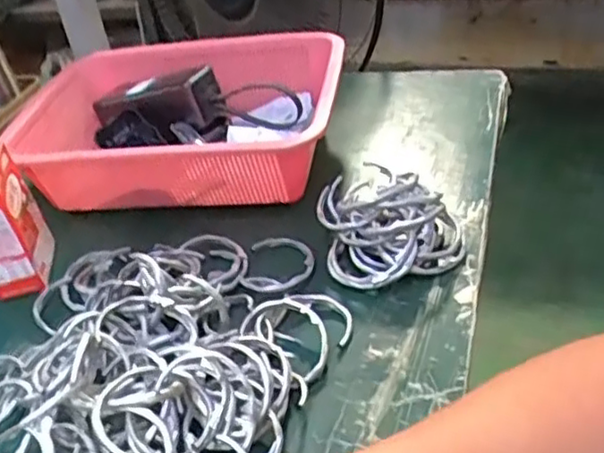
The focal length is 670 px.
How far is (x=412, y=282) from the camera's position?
482 mm

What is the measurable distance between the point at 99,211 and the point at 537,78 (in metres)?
1.609

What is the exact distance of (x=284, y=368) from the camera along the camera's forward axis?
42.4 centimetres

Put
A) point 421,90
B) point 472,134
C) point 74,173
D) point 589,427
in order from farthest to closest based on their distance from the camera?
point 421,90
point 472,134
point 74,173
point 589,427

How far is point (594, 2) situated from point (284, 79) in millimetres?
1536

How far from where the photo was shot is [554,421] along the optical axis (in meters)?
0.292

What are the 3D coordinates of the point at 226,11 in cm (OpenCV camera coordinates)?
(-9.5, -27.2, 84.3)

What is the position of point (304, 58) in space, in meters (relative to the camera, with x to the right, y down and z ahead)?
(0.003, -0.163, 0.650)

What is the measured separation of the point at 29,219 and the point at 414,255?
31.0cm

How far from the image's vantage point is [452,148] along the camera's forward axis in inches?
24.24

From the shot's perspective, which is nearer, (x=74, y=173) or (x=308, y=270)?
(x=308, y=270)

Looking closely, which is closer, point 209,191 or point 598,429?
point 598,429

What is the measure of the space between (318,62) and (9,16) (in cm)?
166.4

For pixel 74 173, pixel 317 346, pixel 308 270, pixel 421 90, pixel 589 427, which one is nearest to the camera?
pixel 589 427

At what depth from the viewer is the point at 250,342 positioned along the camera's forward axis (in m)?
0.426

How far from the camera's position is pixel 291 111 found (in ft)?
2.080

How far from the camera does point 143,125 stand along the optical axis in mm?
638

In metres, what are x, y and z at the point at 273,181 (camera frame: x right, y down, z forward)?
(-0.024, -0.037, 0.546)

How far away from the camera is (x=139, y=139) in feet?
2.091

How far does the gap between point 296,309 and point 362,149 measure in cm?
22.1

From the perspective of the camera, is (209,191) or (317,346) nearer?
(317,346)

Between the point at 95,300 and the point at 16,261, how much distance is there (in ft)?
0.286

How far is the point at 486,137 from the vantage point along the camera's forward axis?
1.998 feet
